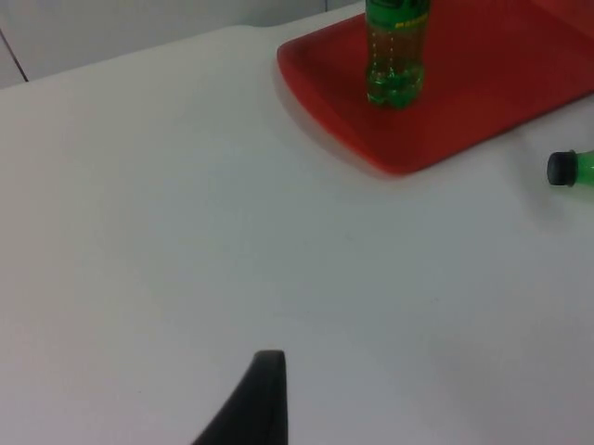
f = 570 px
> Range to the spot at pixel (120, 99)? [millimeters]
662 mm.
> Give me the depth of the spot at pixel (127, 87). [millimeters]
675 mm.
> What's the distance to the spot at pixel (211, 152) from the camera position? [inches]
23 in.
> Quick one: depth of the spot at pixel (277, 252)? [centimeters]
50 cm.
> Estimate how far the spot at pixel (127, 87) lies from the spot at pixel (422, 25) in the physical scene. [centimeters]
35 cm.
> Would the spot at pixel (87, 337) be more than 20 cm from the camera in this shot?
Yes.
